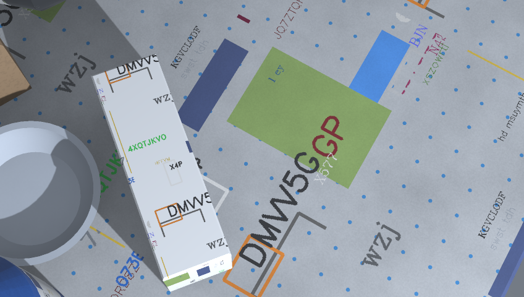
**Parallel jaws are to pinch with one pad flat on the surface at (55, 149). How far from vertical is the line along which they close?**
~50 deg

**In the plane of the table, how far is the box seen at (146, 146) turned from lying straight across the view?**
~69 deg

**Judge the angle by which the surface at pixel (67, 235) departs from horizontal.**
~54 deg

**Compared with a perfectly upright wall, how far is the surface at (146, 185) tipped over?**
~90 deg

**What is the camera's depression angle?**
~74 deg

